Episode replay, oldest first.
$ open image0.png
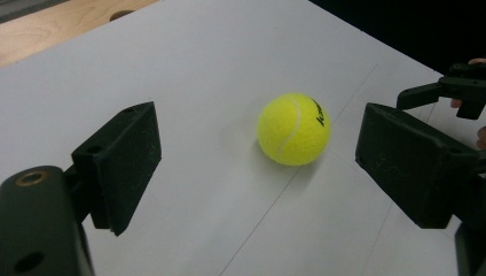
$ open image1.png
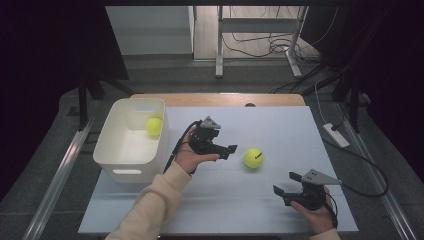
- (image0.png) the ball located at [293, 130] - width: 6.2cm
